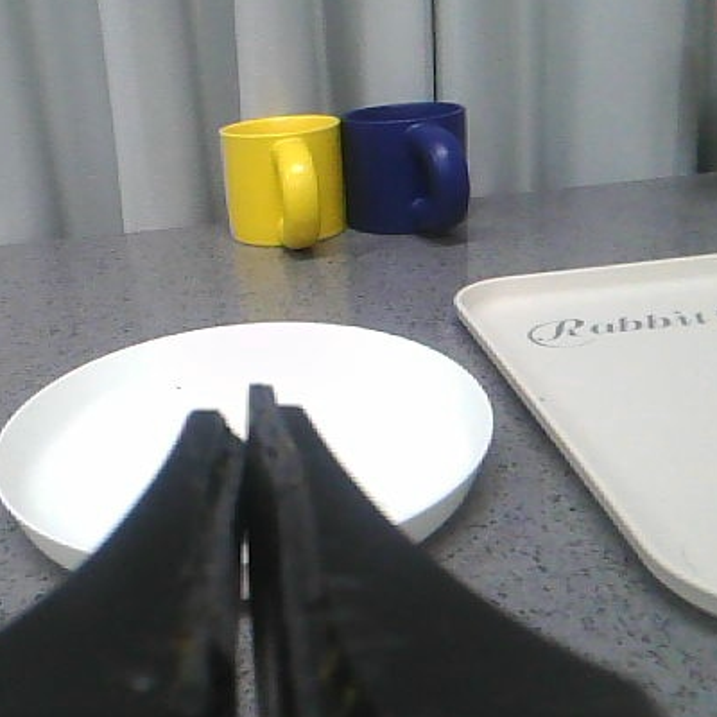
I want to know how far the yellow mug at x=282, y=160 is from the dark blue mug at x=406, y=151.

approx. 8.7 centimetres

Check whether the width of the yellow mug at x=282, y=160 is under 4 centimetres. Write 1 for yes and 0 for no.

0

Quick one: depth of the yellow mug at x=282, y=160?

approx. 59.2 centimetres

